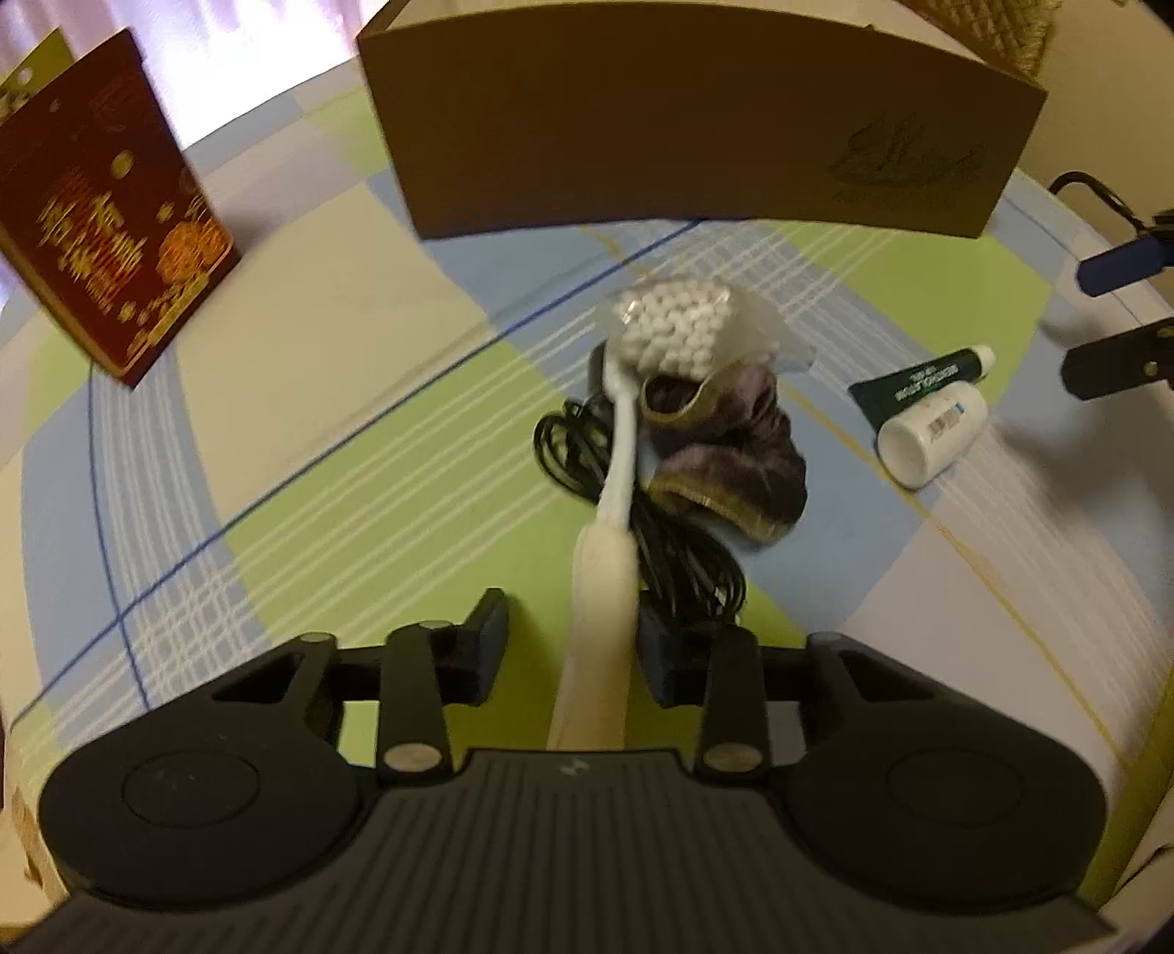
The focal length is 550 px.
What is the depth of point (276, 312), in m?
0.244
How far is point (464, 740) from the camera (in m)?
0.154
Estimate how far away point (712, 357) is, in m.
0.155
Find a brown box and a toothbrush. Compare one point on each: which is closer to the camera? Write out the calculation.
Brown box: at (560, 114), depth: about 19.9 cm
Toothbrush: at (588, 717), depth: about 12.9 cm
Comparison: 12.9 < 19.9
Closer: toothbrush
